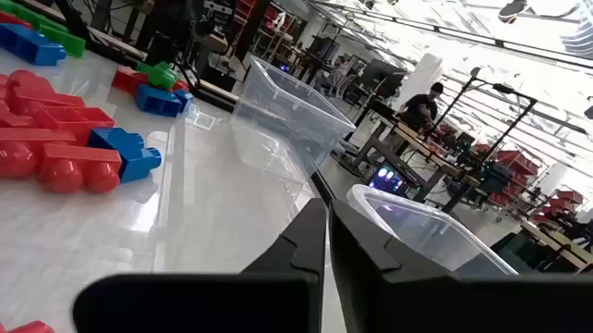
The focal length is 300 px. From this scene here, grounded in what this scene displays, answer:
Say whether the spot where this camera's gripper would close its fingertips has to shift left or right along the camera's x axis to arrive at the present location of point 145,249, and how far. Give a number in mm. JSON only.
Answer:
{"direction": "left", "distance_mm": 144}

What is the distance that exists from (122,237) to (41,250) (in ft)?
0.19

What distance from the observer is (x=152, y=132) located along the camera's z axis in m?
0.44

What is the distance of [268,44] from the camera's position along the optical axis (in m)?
4.28

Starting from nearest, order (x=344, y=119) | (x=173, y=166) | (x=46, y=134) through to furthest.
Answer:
1. (x=46, y=134)
2. (x=173, y=166)
3. (x=344, y=119)

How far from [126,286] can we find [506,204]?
9.799 feet

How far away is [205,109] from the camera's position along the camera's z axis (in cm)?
62.8

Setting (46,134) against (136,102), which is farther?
(136,102)

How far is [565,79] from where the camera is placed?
3.07 metres

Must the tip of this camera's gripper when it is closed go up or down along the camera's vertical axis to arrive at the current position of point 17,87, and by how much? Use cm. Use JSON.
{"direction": "up", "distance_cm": 10.2}

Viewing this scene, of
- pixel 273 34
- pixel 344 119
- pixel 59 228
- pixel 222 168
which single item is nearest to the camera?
pixel 59 228

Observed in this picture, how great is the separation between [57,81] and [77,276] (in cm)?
33.1

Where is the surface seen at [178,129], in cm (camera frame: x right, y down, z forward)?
(-19.2, -6.3, 49.1)

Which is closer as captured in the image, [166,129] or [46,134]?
[46,134]

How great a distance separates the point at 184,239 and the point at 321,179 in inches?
13.68

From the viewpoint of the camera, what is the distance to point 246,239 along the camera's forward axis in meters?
0.35

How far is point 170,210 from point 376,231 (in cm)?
29.2

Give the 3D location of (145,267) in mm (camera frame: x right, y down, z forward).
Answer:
(-126, 84, 252)

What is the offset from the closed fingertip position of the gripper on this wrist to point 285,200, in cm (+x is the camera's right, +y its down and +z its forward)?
(-2.6, 3.3, 37.0)

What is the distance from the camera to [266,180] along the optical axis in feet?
1.64

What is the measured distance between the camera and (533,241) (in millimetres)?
1699

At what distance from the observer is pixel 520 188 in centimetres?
243.0

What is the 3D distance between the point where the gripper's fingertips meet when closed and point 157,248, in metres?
0.22

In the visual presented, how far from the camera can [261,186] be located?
0.48m

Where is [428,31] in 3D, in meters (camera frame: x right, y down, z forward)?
(1.942, -1.990, 4.381)

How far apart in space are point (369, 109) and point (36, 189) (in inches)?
130.89

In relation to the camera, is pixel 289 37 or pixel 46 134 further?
pixel 289 37
